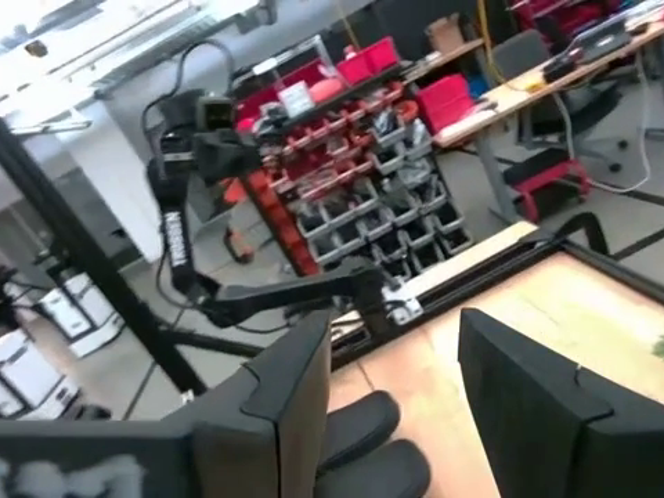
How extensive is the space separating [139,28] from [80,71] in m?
0.719

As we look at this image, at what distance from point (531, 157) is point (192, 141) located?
2.819 meters

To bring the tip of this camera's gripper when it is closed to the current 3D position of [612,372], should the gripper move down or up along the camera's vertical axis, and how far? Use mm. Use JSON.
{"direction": "down", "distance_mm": 136}

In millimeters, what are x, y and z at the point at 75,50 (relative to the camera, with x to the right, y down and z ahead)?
(-2452, -1899, 4350)

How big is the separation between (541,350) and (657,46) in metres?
3.486

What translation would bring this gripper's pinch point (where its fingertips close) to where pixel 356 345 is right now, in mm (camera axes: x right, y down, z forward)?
(33, 167, 755)

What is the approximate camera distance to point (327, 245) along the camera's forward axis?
2411mm

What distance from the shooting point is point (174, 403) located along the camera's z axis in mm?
2849

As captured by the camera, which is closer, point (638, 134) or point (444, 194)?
point (444, 194)

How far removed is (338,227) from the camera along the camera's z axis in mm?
2402

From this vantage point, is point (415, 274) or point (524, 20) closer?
point (415, 274)

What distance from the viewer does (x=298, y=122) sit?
89.36 inches

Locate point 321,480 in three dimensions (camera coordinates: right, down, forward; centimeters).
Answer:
(-1.2, 27.6, 52.9)

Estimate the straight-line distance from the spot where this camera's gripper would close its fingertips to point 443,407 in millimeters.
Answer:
587

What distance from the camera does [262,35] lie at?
15.952 ft

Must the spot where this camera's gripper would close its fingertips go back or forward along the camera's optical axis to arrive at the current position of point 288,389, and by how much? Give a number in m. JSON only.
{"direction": "back", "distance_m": 0.043}

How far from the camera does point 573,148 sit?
2.708 metres

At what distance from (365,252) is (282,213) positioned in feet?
1.741

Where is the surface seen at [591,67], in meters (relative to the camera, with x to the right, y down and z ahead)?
(1.324, -0.927, 2.213)

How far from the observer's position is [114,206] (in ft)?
16.422

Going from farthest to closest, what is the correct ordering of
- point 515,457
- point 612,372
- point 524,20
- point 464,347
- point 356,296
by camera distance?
1. point 524,20
2. point 356,296
3. point 612,372
4. point 464,347
5. point 515,457

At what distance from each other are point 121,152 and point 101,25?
1.244 metres

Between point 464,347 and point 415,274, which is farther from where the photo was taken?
point 415,274

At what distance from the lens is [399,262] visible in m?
2.467

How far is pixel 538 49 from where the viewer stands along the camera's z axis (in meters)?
2.883

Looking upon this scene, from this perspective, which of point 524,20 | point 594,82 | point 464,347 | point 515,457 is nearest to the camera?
point 515,457

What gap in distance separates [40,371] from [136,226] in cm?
215.2
